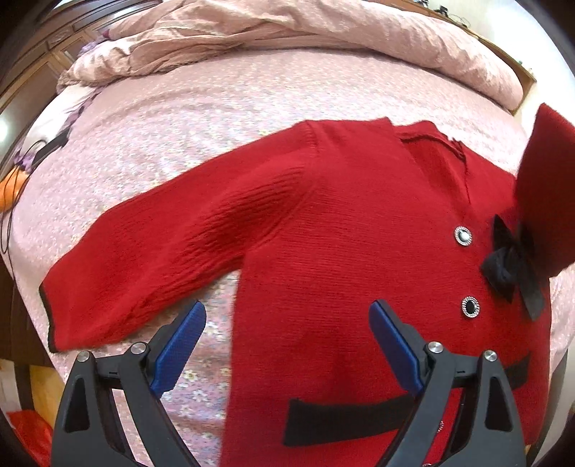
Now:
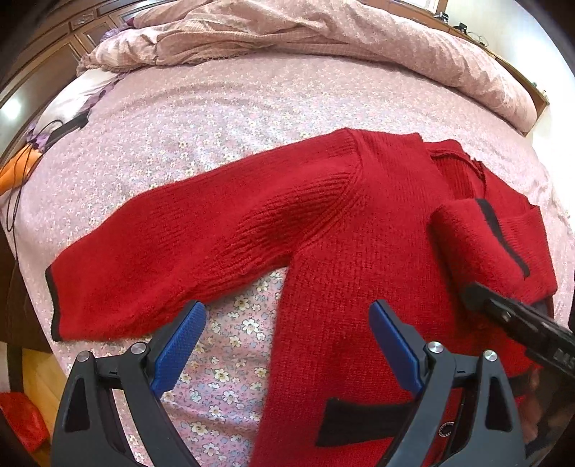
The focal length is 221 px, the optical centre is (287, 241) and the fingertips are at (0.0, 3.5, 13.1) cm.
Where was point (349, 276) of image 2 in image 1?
[303, 275]
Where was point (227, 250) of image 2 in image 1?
[177, 257]
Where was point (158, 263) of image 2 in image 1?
[127, 273]
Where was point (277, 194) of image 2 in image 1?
[228, 196]
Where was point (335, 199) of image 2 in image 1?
[286, 196]
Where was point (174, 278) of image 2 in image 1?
[139, 286]
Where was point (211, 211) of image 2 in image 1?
[170, 219]
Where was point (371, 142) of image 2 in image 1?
[331, 132]
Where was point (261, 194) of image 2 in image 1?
[214, 198]
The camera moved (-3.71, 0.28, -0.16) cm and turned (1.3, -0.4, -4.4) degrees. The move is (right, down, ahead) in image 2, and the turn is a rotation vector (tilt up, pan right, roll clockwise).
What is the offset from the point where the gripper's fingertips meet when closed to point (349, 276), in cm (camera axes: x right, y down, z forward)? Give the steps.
Match in image 1: (303, 275)
Lens distortion: small
Corrected for the turn = (303, 275) rotated by (-1.3, 0.4, 4.4) degrees = (302, 281)
Shift in x = 302 − 349 = -47 px
Pixels from centre = 302 − 287 = 15 px
Depth = (focal length × move right − pixels from centre × move ahead) ÷ shift = (221 × (-3.71) − 15 × (-0.16)) ÷ (-47) = (-819.91 − (-2.4)) ÷ (-47) = -817.51 ÷ (-47) = 17.4 cm
Right of the camera ≈ 5.0 cm
Down from the camera ≈ 2.9 cm
Offset = (right, down, depth) − fingertips = (5.0, 2.9, 17.4) − (0.0, 3.5, 13.1) = (5.0, -0.6, 4.3) cm
If I closed now, would that point be between the fingertips? no
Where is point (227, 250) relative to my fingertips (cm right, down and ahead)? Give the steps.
Match in image 1: (177, 257)
Lens distortion: too large to triangulate
Depth by eye ≈ 15.0 cm
Right of the camera = (x − centre x) × depth ÷ focal length = (227 − 287) × 15.0 ÷ 221 = -4.1 cm
Down from the camera = (y − centre y) × depth ÷ focal length = (250 − 241) × 15.0 ÷ 221 = 0.6 cm
Offset = (right, down, depth) − fingertips = (-4.1, 0.6, 15.0) − (0.0, 3.5, 13.1) = (-4.1, -2.9, 1.9) cm
If I closed now, would that point be between the fingertips? no
